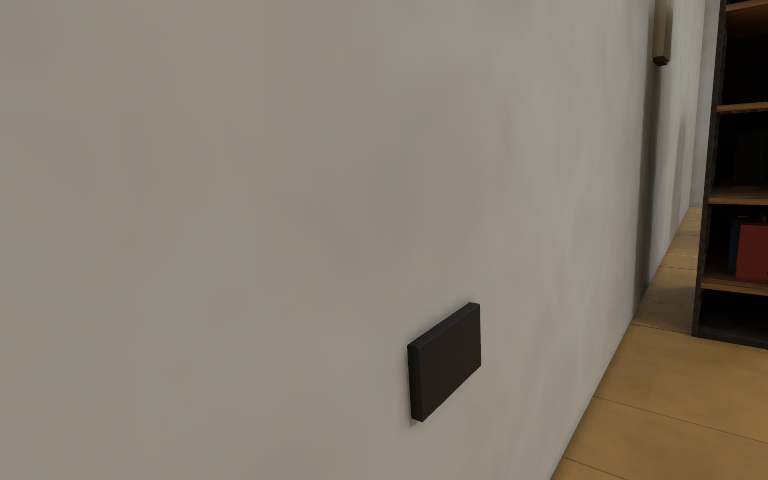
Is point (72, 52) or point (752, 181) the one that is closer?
point (72, 52)

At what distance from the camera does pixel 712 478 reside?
4.180 ft

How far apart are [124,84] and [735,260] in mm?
2632

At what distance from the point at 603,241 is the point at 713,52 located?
5.019m

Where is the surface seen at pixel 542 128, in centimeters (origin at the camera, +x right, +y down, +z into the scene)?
(36.8, -25.9, 102.2)

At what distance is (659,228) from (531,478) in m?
2.580

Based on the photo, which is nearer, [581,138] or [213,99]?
[213,99]

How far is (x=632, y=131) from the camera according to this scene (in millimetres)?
1957

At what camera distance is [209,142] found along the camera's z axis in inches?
14.61

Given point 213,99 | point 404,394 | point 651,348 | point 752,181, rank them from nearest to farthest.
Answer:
point 213,99 < point 404,394 < point 651,348 < point 752,181

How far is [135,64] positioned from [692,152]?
6343 millimetres

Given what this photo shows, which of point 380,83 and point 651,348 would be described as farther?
point 651,348

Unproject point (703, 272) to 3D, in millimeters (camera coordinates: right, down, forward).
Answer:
(1605, 163, 2210)

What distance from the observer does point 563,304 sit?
50.38 inches

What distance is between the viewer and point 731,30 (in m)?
2.202

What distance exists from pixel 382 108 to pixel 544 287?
0.764 m

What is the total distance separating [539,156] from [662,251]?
2971mm

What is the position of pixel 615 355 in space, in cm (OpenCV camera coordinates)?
(105.5, 52.6, 200.5)

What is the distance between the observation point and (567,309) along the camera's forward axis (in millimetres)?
1319

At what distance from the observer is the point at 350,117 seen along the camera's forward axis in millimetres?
506

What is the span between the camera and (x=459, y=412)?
2.593ft

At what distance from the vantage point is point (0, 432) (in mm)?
275

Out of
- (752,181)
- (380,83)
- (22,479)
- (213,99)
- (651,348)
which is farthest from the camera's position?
(752,181)
